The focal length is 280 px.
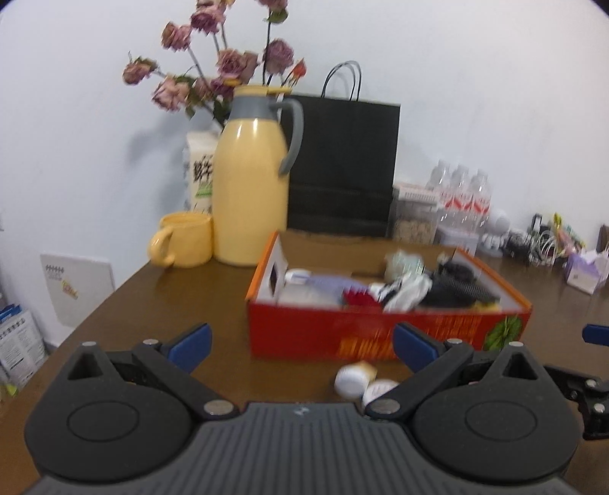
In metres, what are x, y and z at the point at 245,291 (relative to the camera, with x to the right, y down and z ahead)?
(-0.084, 0.055, 0.410)

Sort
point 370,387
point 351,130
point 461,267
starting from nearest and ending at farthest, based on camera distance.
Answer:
point 370,387
point 461,267
point 351,130

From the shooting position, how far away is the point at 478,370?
79mm

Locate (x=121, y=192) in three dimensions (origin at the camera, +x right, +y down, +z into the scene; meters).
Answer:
(-0.544, -0.186, 0.714)

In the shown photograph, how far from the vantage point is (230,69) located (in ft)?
1.378

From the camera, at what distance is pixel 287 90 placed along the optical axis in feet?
1.363

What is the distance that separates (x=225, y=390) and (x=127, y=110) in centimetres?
79.9

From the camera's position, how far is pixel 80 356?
2.73 inches

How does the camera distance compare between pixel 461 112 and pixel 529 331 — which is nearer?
pixel 529 331

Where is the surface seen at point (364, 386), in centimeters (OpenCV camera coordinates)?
(5.4, 11.6, 22.8)

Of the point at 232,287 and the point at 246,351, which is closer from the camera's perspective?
the point at 246,351

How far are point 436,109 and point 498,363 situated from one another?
2.458 feet

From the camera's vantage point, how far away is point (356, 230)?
2.035ft

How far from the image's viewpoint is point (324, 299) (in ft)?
1.086

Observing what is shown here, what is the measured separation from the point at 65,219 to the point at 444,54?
1.308m

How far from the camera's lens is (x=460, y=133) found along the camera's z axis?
0.638 m

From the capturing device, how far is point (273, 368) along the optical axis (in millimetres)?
268

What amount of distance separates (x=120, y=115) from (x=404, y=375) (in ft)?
2.983

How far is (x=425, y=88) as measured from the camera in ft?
1.974

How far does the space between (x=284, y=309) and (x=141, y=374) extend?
0.175 m

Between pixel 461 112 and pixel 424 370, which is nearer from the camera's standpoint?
pixel 424 370

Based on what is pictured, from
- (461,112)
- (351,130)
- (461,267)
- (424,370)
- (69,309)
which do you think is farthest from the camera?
(69,309)

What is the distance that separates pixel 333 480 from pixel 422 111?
78.0 cm
